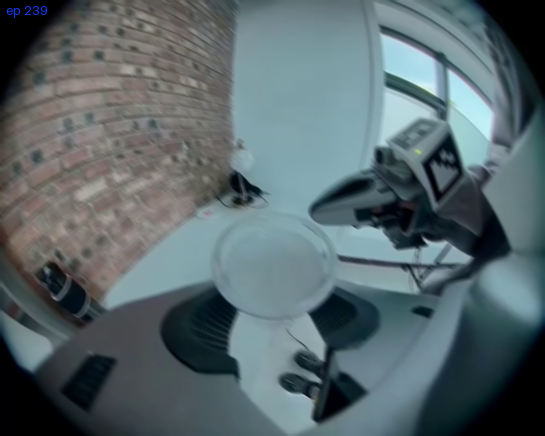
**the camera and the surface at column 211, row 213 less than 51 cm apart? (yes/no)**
No

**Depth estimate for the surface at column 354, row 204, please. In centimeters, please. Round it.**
13 cm

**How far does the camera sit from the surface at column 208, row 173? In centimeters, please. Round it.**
77 cm

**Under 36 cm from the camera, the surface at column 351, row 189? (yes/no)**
Yes

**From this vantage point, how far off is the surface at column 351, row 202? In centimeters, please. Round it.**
13 cm

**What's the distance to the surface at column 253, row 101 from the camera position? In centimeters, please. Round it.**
78 cm

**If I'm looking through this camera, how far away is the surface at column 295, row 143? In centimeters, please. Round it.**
87 cm

